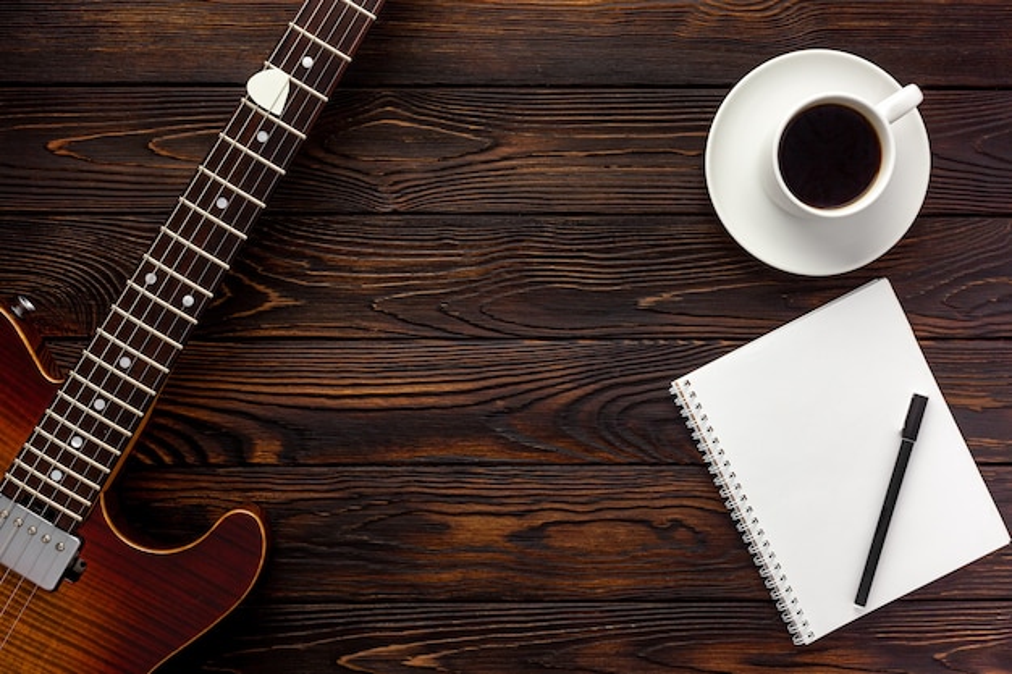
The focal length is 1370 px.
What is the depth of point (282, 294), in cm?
91.2
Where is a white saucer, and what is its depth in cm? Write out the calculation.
Pixel: (752, 149)
Edge pixels: (752, 71), (865, 264)
Span in the image = √((865 − 752)² + (264 − 71)²) = 224 px
True span ≈ 14.3 cm
Depth = focal length × true span ÷ span in the image = 1370 × 14.3 ÷ 224 = 87.5 cm
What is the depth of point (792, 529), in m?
0.905
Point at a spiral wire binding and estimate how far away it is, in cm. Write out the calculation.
Pixel: (742, 513)
Edge pixels: (678, 383), (807, 642)
Span in the image = √((807 − 678)² + (642 − 383)²) = 289 px
True span ≈ 19.2 cm
Depth = focal length × true span ÷ span in the image = 1370 × 19.2 ÷ 289 = 91.0 cm
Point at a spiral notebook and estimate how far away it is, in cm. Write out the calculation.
Pixel: (836, 461)
Edge pixels: (778, 328), (898, 597)
Span in the image = √((898 − 778)² + (597 − 328)²) = 295 px
True span ≈ 19.5 cm
Depth = focal length × true span ÷ span in the image = 1370 × 19.5 ÷ 295 = 90.6 cm
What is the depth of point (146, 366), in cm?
84.5
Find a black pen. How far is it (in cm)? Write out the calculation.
Pixel: (891, 493)
Edge pixels: (859, 605), (920, 395)
Span in the image = √((920 − 859)² + (605 − 395)²) = 219 px
True span ≈ 14.4 cm
Depth = focal length × true span ÷ span in the image = 1370 × 14.4 ÷ 219 = 90.1 cm
